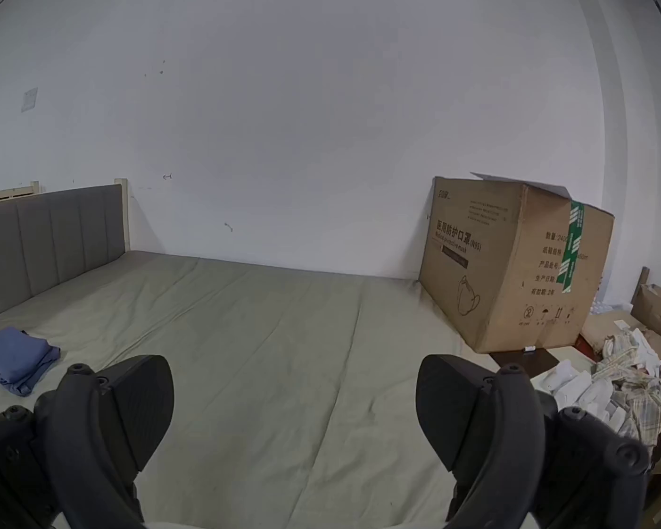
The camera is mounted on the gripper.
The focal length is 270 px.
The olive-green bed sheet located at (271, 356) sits 0.616 m from the camera.
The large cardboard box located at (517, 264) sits 0.638 m from the camera.
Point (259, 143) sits 1.056 m from the camera.
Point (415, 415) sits 0.488 m from the camera.
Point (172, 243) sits 1.176 m from the camera.
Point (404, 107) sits 1.023 m from the camera.
